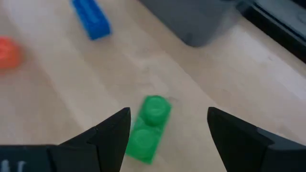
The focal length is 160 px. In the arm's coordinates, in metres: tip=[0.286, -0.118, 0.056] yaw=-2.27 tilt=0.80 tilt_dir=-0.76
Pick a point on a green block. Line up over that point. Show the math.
Green block: pixel (148, 126)
Where the gripper would land: (162, 124)
Error right in the picture ≈ -0.013 m
Error up in the picture ≈ -0.002 m
Picture right, in the arm's axes = (cos(yaw), sin(yaw)) = (cos(-2.27), sin(-2.27)) = (-0.644, -0.765)
Picture up, in the arm's axes = (-sin(yaw), cos(yaw)) = (0.765, -0.644)
Move = error right × picture right + error up × picture up = -0.013 × (-0.644, -0.765) + (-0.002) × (0.765, -0.644) = (0.007, 0.011) m
Goal = tip + move = (0.286, -0.118) + (0.007, 0.011) = (0.293, -0.107) m
Distance to move = √(0.007² + 0.011²) = 0.013 m
Lined up already (within 0.02 m)? 0.013 < 0.02, so yes
